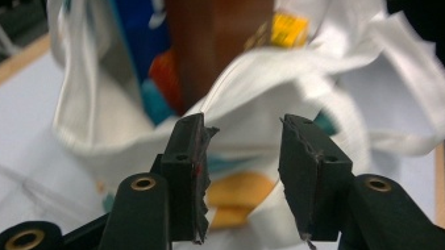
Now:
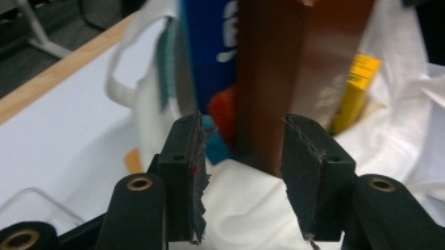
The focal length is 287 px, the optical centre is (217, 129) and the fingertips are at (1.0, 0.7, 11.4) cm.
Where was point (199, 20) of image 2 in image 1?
out of view
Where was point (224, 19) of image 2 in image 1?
out of view
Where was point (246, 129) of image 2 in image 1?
[188, 92]
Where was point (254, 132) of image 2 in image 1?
[194, 93]
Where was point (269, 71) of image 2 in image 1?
[200, 36]
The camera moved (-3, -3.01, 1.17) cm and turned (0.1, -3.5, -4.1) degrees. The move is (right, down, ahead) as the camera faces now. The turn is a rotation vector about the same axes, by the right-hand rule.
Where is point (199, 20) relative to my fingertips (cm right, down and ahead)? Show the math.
Same point in image 1: out of view, so can't triangulate
Depth: about 16.4 cm
Right of the camera = (x - centre x) * depth / focal length = (199 - 217) * 16.4 / 287 = -1.0 cm
Down from the camera = (y - centre y) * depth / focal length = (20 - 129) * 16.4 / 287 = -6.2 cm
Offset = (right, down, depth) - fingertips = (-1.0, -6.2, 16.4) - (1.0, 0.7, 11.4) = (-2.0, -6.9, 5.0) cm
Between the fingers? no
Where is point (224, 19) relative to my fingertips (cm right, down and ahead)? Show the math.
Same point in image 1: out of view, so can't triangulate
Depth: about 17.4 cm
Right of the camera = (x - centre x) * depth / focal length = (224 - 217) * 17.4 / 287 = 0.4 cm
Down from the camera = (y - centre y) * depth / focal length = (19 - 129) * 17.4 / 287 = -6.7 cm
Offset = (right, down, depth) - fingertips = (0.4, -6.7, 17.4) - (1.0, 0.7, 11.4) = (-0.6, -7.4, 6.0) cm
Between the fingers? no
